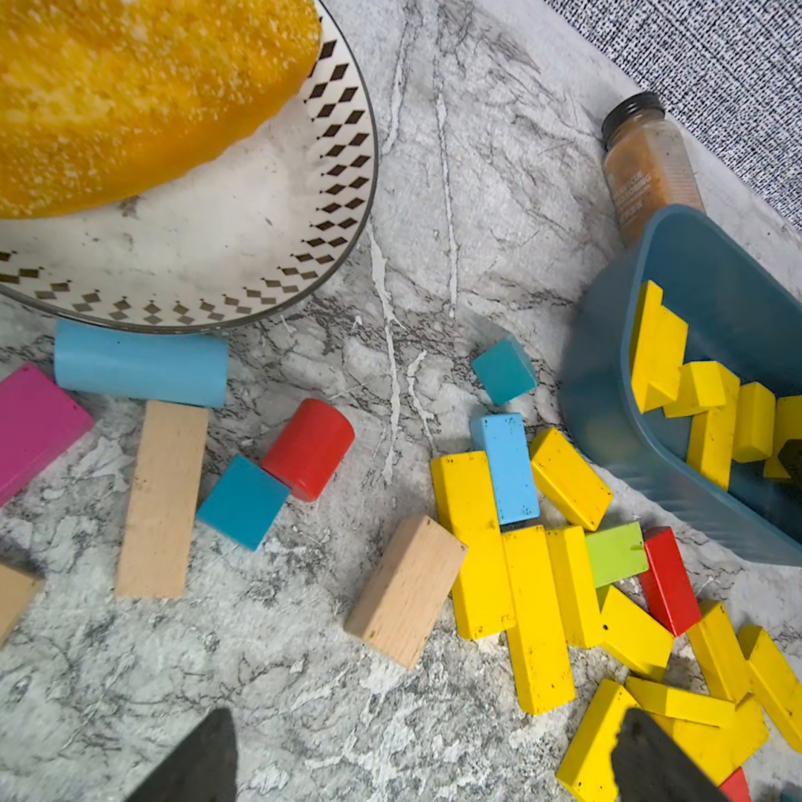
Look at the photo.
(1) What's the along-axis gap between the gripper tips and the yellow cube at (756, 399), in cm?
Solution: roughly 27.2 cm
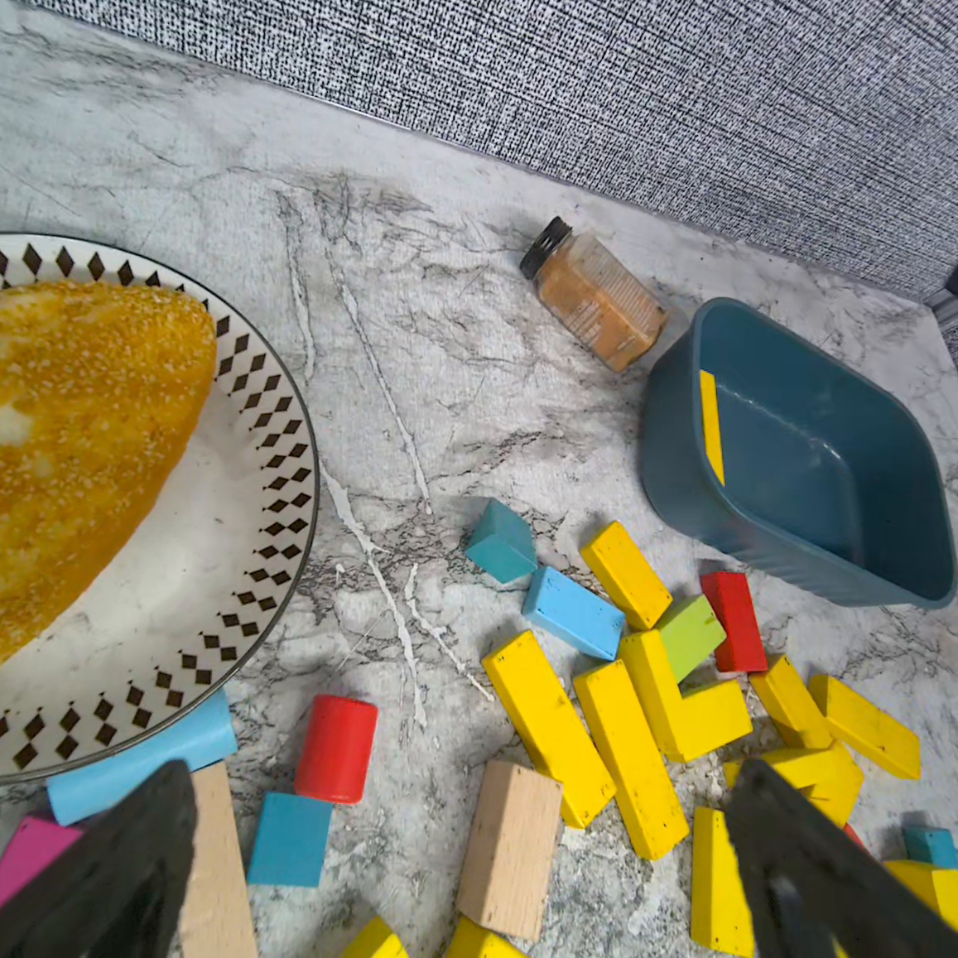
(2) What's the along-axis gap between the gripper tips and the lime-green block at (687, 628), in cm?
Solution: roughly 19.8 cm
